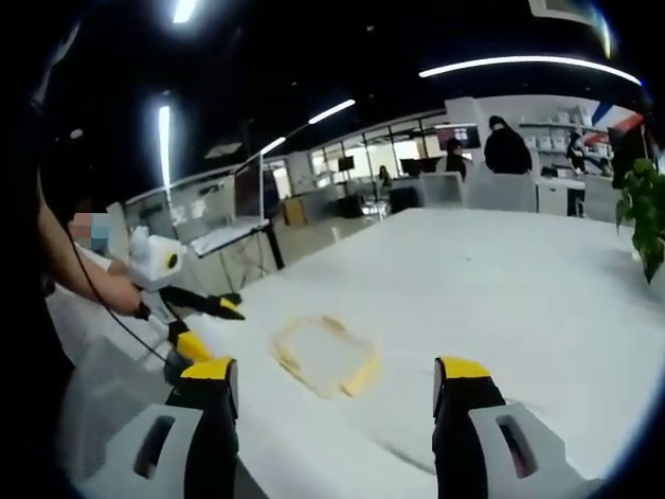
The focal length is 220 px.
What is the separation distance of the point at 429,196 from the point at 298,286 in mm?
2012

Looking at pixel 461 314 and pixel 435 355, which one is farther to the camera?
pixel 461 314

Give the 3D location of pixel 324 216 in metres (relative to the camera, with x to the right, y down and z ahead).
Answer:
(-0.179, -0.740, 5.027)

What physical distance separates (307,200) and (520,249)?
15.162 ft

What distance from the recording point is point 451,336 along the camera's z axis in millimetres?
282

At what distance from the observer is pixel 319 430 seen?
190mm

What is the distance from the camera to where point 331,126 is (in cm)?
492.1

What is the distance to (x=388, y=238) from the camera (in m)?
0.777

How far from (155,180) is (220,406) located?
583.3cm

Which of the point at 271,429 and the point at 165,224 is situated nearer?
the point at 271,429

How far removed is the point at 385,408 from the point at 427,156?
546.3cm

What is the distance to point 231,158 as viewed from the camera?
465.4cm

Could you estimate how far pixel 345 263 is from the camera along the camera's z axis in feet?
2.114

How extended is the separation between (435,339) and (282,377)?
0.757 ft

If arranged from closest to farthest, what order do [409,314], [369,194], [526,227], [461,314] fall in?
[461,314] < [409,314] < [526,227] < [369,194]

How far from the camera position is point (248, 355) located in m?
0.337

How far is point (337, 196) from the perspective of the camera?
202.07 inches

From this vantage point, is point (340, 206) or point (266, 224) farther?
point (340, 206)

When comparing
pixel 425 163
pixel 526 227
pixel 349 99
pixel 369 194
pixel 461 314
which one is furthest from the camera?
pixel 369 194

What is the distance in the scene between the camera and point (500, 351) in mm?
219

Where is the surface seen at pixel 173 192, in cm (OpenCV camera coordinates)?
(-380.8, -138.9, 426.2)

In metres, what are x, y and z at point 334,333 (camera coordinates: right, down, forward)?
(0.003, 0.141, 0.361)

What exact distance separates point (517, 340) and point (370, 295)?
300mm
